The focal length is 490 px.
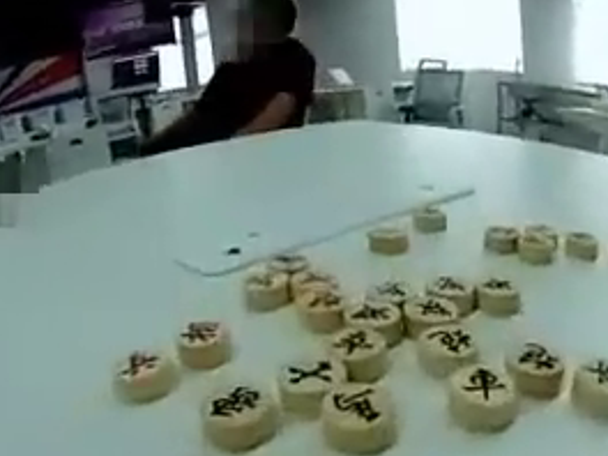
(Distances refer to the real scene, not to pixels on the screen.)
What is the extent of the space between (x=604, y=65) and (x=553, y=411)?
4.83 m

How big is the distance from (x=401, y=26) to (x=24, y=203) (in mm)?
5564

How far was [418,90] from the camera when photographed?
13.975 ft

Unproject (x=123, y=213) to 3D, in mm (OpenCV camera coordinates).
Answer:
(-189, -20, 489)

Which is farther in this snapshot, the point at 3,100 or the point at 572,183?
the point at 3,100

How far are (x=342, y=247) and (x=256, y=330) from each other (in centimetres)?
11.9

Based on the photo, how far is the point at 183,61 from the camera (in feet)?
19.89

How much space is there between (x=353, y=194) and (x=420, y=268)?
0.18 meters

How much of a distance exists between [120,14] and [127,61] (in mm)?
328

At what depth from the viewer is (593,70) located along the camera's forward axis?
387.8 cm

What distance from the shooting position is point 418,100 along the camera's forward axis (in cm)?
424.5

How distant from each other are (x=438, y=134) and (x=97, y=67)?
275.4cm

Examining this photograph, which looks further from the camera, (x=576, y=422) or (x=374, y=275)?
(x=374, y=275)

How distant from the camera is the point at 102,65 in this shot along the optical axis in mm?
2928

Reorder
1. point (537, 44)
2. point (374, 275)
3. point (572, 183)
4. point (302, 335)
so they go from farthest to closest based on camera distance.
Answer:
1. point (537, 44)
2. point (572, 183)
3. point (374, 275)
4. point (302, 335)

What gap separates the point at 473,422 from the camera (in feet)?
0.51

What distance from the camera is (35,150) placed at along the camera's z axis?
103.42 inches

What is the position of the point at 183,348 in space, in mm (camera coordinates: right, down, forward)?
(-54, 53, 207)

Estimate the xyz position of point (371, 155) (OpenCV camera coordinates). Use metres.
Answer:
(0.096, -0.104, 0.681)

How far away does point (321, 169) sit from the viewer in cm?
59.9

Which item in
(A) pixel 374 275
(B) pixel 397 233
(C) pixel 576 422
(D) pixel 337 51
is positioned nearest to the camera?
(C) pixel 576 422

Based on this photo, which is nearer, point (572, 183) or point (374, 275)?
point (374, 275)

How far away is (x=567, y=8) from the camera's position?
12.823 feet
